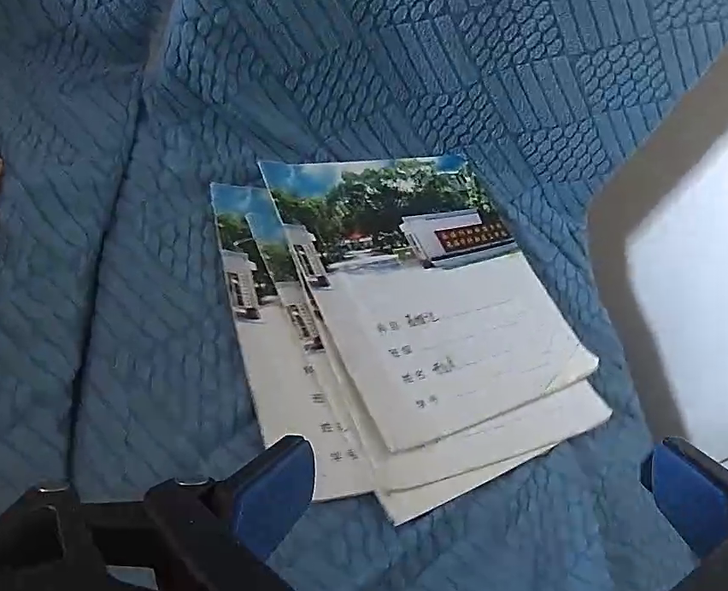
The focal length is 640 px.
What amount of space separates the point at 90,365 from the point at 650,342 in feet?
1.61

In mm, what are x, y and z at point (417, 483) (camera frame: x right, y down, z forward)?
(25, 97, 316)

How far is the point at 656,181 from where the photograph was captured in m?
0.56

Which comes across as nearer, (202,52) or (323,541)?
(323,541)

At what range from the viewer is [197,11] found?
0.35 metres

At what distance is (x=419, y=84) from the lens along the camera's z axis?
41.7 centimetres

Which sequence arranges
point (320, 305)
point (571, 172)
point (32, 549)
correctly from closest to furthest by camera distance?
1. point (32, 549)
2. point (320, 305)
3. point (571, 172)

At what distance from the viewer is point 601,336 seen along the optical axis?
0.44 m

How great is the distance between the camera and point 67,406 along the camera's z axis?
26.9 centimetres

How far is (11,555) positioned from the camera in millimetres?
80

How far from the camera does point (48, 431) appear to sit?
0.846 ft

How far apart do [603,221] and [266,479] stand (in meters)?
0.58

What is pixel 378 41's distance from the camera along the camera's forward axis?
1.280ft

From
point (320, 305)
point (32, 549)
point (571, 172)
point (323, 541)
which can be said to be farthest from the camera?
point (571, 172)

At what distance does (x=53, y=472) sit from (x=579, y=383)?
31.8cm

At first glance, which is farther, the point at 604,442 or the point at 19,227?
the point at 604,442

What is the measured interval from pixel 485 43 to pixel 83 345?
0.31m

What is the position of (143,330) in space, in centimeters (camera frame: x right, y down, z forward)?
(-11.2, 1.7, 30.7)

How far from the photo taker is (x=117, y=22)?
1.226ft

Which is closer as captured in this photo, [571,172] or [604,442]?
[604,442]

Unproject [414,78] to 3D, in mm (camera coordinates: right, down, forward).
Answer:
(31, -147, 414)

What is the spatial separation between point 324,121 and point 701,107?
0.35 m

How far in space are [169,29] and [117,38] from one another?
0.145 feet
